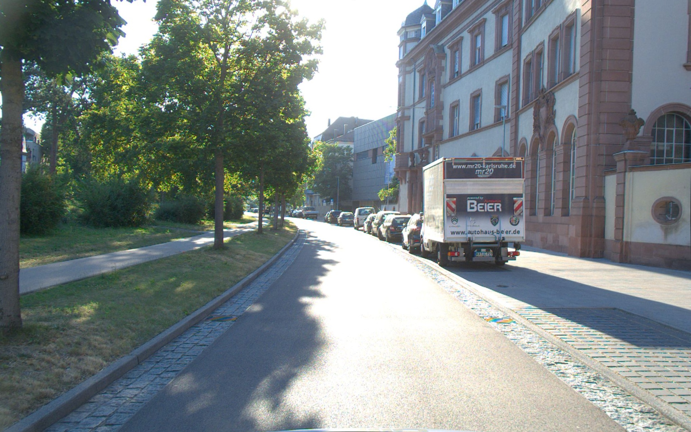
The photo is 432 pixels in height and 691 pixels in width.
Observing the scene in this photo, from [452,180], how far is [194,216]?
77.6 feet

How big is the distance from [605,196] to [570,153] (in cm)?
367

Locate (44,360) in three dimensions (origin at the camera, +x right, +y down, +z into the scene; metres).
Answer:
(-2.89, 1.33, 5.47)

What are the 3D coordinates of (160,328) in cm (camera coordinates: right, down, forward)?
(-246, 143, 750)

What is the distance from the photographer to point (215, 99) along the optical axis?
18.5 meters

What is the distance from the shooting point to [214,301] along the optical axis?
390 inches

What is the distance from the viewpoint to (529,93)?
3003cm

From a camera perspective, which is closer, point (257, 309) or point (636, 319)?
point (636, 319)

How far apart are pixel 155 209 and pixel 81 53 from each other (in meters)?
24.1

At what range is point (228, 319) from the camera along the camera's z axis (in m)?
8.97

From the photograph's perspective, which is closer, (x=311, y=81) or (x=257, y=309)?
(x=257, y=309)

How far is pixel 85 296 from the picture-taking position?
905 cm

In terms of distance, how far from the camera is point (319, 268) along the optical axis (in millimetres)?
15902

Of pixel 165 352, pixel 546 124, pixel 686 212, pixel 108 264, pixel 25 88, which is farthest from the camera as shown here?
pixel 546 124

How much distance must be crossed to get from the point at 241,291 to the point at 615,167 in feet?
47.0

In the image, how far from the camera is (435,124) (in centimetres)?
4493

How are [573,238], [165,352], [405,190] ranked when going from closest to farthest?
[165,352] < [573,238] < [405,190]

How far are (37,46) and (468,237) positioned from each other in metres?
12.9

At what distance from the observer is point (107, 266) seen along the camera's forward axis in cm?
1335

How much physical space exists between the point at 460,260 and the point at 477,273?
135cm

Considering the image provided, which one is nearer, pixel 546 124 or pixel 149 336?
pixel 149 336

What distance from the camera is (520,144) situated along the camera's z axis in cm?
3071

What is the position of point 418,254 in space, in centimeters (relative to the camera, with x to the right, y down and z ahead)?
(257, 154, 2220)
